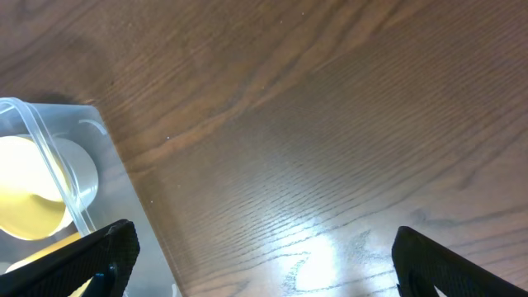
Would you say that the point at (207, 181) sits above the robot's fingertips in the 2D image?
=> yes
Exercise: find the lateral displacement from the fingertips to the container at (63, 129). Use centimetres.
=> left 20.2
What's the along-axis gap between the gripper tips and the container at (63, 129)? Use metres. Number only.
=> 0.178
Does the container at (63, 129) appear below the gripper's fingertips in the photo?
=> no
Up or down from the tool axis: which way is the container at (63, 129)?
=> down
